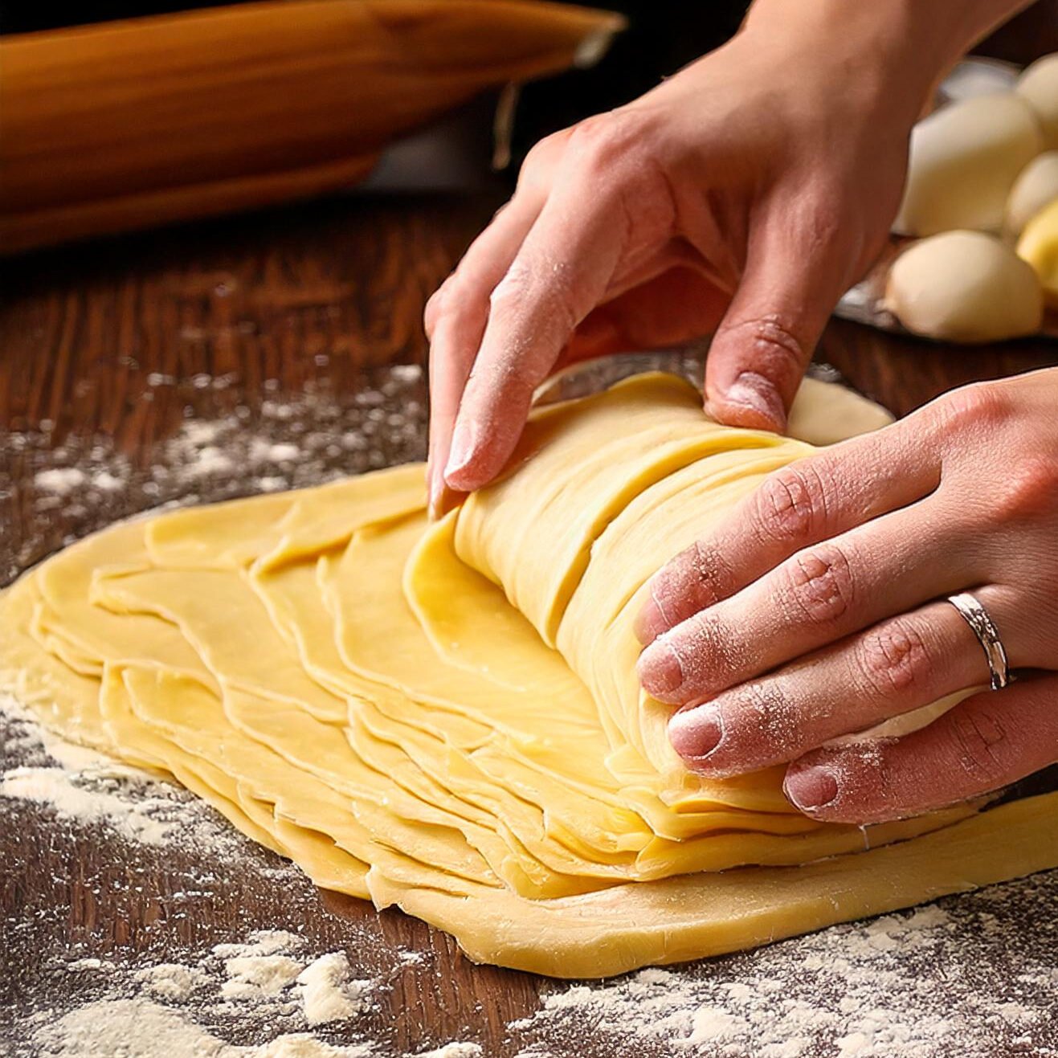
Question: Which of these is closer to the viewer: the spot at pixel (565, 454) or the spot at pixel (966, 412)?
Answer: spot at pixel (966, 412)

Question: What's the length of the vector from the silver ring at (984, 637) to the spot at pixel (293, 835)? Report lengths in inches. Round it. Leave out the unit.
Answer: 6

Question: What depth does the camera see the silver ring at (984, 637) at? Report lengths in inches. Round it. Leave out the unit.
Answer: 16

